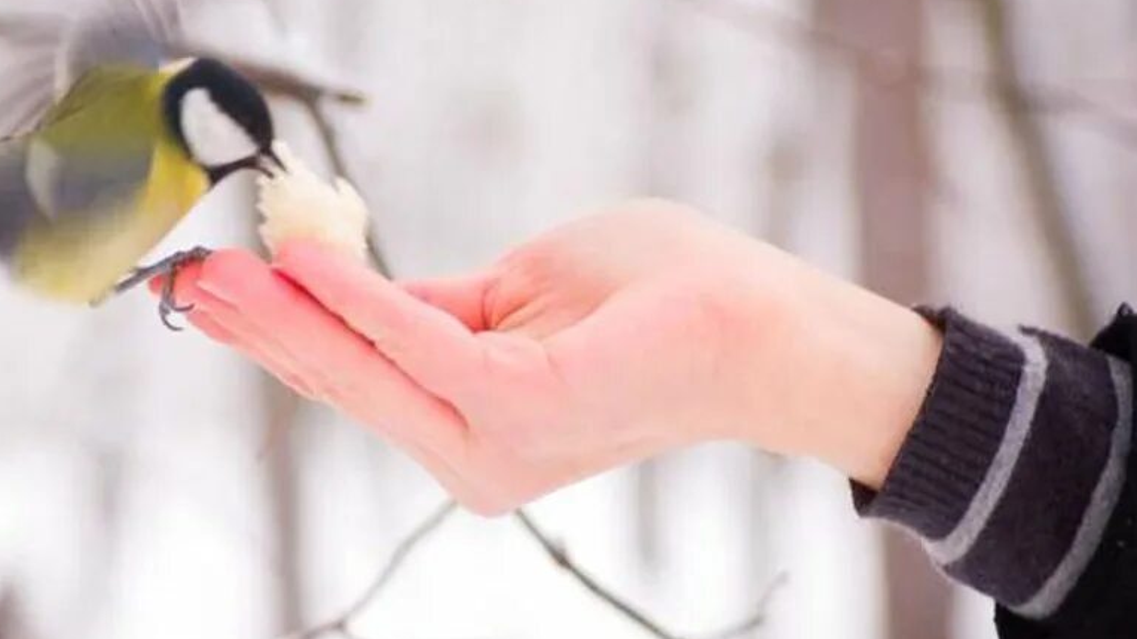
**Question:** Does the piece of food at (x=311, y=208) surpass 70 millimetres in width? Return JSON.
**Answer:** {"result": false}

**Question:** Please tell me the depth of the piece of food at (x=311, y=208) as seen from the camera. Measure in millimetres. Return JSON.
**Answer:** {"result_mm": 496}

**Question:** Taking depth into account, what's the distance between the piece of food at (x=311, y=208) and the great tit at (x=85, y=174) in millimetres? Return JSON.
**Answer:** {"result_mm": 63}

